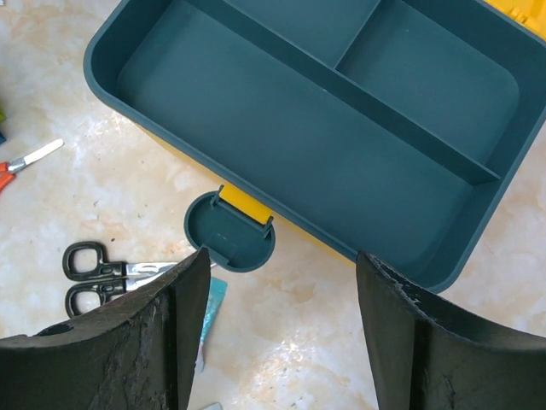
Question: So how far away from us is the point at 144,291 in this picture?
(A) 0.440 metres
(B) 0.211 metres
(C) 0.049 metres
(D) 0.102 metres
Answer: D

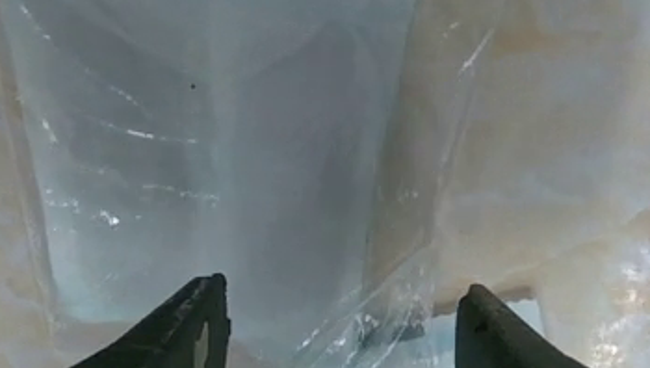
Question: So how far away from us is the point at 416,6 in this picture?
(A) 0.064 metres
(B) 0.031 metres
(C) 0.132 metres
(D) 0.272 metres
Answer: C

